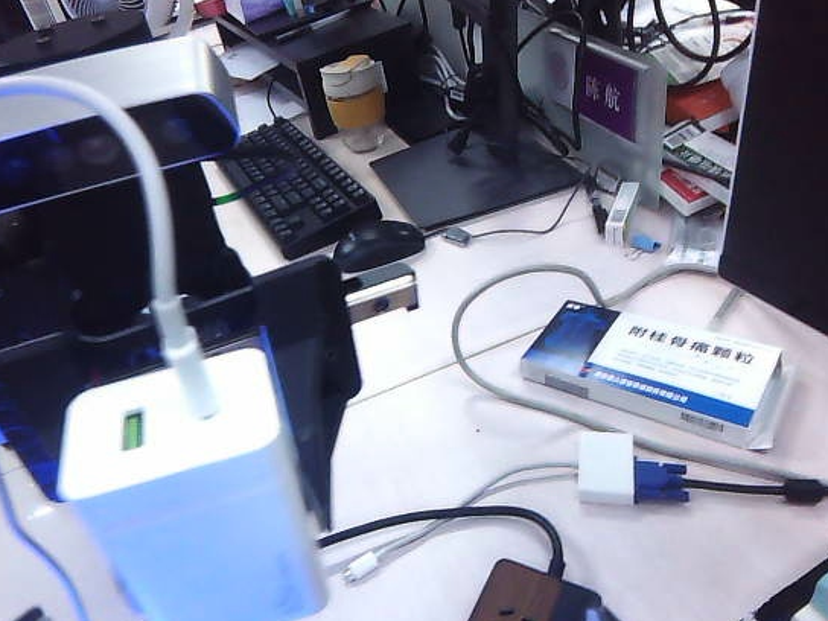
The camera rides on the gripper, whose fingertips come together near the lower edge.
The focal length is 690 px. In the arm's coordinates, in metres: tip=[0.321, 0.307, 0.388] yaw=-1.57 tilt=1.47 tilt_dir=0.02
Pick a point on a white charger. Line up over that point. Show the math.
White charger: pixel (198, 493)
Spot straight below the gripper: below the image
Offset right in the image ≈ -0.034 m
Offset up in the image ≈ 0.042 m
Image right, in the arm's axes = (cos(yaw), sin(yaw)) = (cos(-1.57), sin(-1.57)) = (0.001, -1.000)
Image up, in the arm's axes = (-sin(yaw), cos(yaw)) = (1.000, 0.001)
Move = offset right × image right + offset up × image up = -0.034 × (0.001, -1.000) + 0.042 × (1.000, 0.001) = (0.042, 0.034) m
Goal = tip + move = (0.321, 0.307) + (0.042, 0.034) = (0.363, 0.341) m
Length of the move = √(0.042² + 0.034²) = 0.054 m
Lined up to begin with (within 0.02 m)? 0.054 ≥ 0.02, so no
